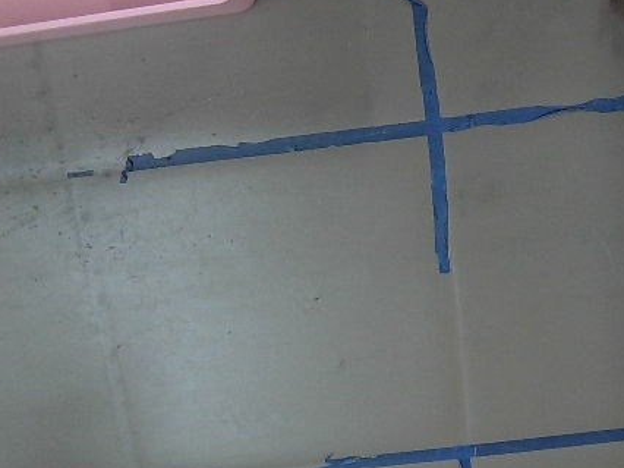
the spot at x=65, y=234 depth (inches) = 19
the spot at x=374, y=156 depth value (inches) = 18
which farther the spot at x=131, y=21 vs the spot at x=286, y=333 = spot at x=286, y=333
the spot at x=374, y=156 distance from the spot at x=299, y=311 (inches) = 5
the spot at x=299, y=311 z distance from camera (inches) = 19
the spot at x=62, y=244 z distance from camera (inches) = 19
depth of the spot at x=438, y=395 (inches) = 19
